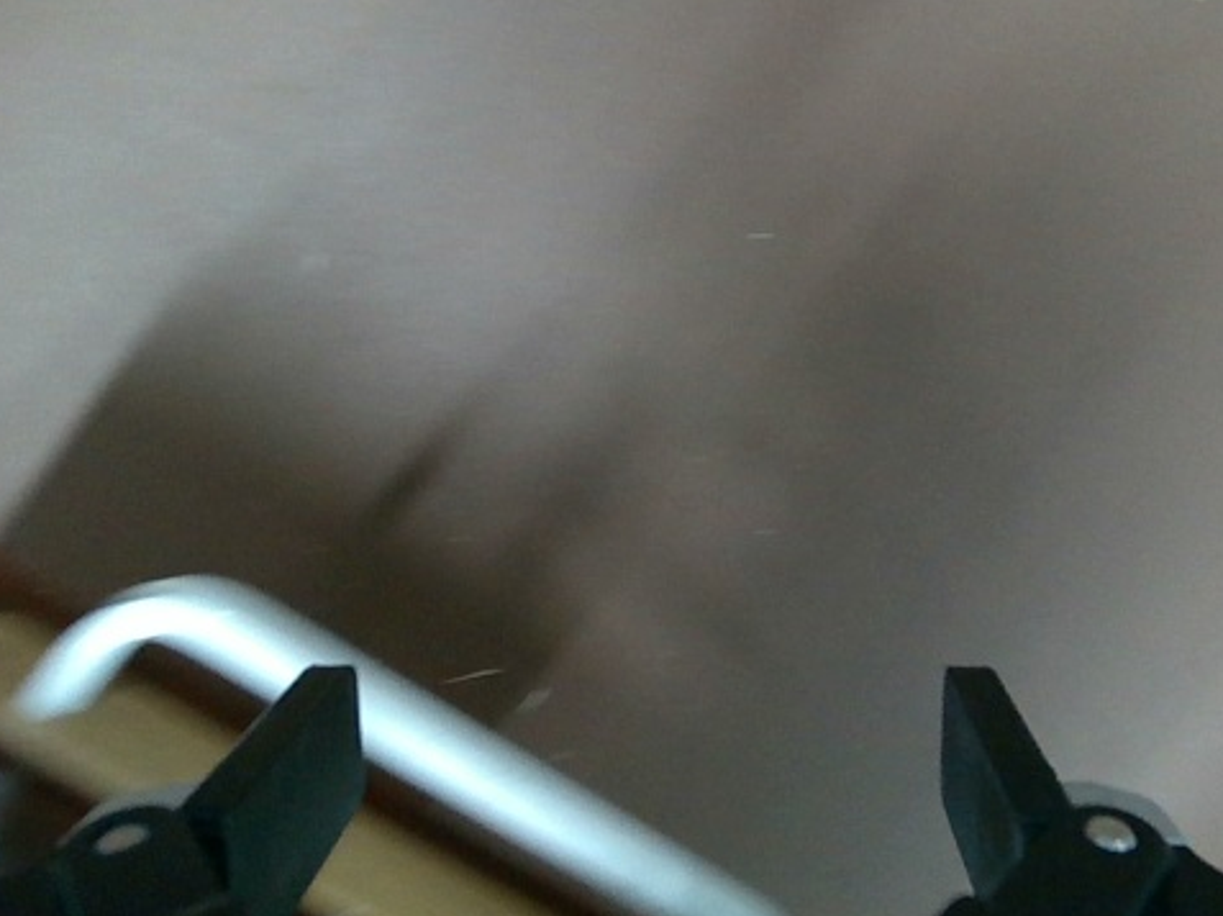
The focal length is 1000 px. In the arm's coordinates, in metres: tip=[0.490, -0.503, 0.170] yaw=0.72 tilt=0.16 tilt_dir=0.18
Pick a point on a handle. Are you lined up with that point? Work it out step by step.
Handle: pixel (398, 735)
Going straight down, the gripper lands at: (608, 425)
Error right in the picture ≈ -0.060 m
Error up in the picture ≈ -0.058 m
Picture right, in the arm's axes = (cos(yaw), sin(yaw)) = (cos(0.72), sin(0.72)) = (0.752, 0.659)
Picture up, in the arm's axes = (-sin(yaw), cos(yaw)) = (-0.659, 0.752)
Move = error right × picture right + error up × picture up = -0.060 × (0.752, 0.659) + (-0.058) × (-0.659, 0.752) = (-0.007, -0.083) m
Target = tip + move = (0.490, -0.503) + (-0.007, -0.083) = (0.483, -0.586) m
Distance to move = √((-0.007)² + (-0.083)²) = 0.083 m
Lined up (within 0.02 m)? 0.083 ≥ 0.02, so no
